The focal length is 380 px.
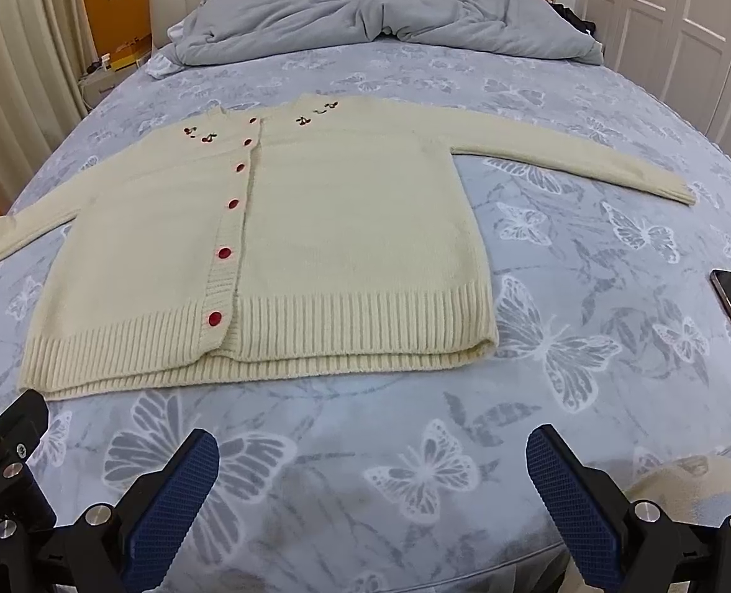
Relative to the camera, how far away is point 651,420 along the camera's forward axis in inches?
9.46

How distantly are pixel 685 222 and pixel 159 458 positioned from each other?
2.279 ft

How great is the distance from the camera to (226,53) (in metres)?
0.885

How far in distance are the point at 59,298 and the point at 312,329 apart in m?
0.314

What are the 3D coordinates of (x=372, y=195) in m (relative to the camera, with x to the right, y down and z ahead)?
(0.008, -0.112, 0.419)

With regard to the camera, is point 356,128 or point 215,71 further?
point 215,71

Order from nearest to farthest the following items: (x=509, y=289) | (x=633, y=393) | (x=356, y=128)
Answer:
1. (x=633, y=393)
2. (x=509, y=289)
3. (x=356, y=128)

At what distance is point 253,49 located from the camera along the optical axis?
88.9 cm

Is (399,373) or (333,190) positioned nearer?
(399,373)

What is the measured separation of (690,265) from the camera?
1.176 ft

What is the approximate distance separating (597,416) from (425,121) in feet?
1.583

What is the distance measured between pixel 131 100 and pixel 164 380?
3.034 ft

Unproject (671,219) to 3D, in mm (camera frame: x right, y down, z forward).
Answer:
(434, -121, 417)

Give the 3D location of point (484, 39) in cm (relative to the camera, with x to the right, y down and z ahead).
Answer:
(34.1, -76.9, 91.7)

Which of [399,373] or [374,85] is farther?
[374,85]

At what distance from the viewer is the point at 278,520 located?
8.48 inches

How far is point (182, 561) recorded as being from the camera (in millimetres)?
193

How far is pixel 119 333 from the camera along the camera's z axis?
1.025 feet

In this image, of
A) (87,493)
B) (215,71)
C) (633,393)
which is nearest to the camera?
(87,493)

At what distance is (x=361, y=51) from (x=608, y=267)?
866 mm

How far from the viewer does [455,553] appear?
7.84 inches

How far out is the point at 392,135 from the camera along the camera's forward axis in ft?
1.706

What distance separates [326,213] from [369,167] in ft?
0.346
